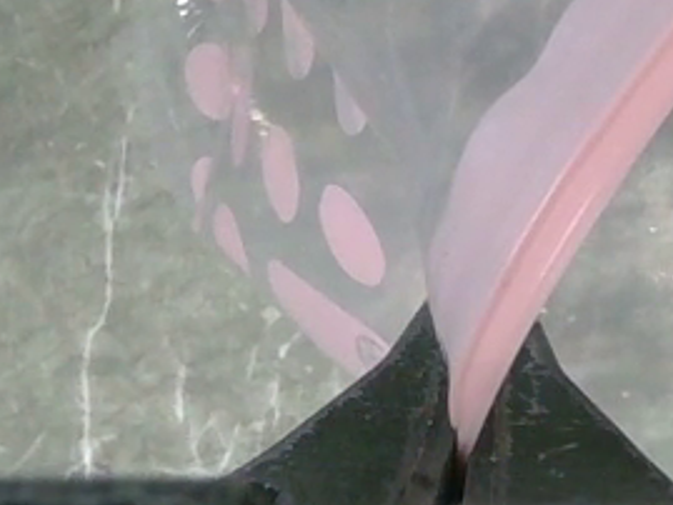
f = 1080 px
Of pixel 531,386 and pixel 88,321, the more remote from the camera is pixel 88,321.
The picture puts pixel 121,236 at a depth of 46 cm.
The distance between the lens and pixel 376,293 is 42 cm.
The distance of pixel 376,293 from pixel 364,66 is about 9 cm.
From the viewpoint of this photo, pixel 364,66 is 38 cm away.
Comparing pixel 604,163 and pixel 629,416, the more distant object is pixel 629,416.
